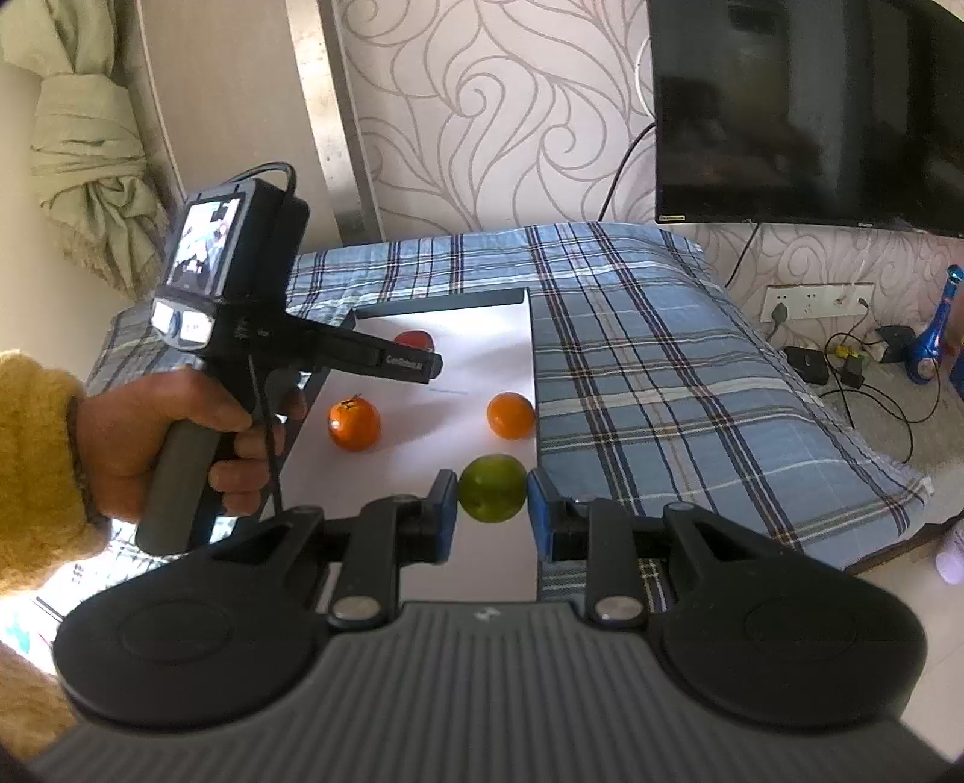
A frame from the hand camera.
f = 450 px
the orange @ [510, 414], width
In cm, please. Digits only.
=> 3.2
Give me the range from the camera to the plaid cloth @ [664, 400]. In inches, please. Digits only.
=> 12.3
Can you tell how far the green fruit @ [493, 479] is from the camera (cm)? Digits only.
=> 13.8
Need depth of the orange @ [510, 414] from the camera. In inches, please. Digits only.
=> 11.4
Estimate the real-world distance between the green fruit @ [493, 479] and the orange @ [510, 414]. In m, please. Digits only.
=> 0.152
